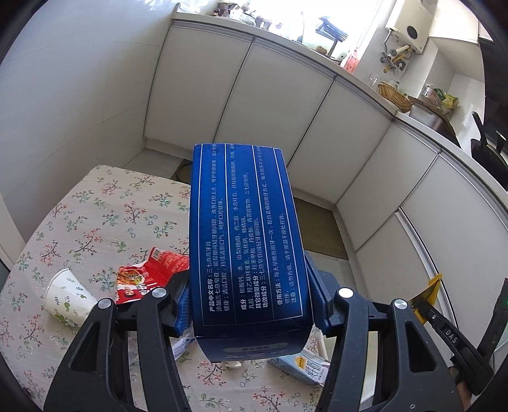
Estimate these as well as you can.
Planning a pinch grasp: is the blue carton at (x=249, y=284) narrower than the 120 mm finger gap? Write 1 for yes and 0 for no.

1

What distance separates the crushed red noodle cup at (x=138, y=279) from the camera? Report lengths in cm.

The camera is separated from the crushed red noodle cup at (x=138, y=279) by 23.9 cm.

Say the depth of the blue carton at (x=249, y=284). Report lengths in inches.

Looking through the camera, the blue carton at (x=249, y=284) is about 3.4 in away.

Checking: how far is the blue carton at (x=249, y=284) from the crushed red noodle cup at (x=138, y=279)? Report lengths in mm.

As the crow flies, the blue carton at (x=249, y=284) to the crushed red noodle cup at (x=138, y=279) is 239 mm.

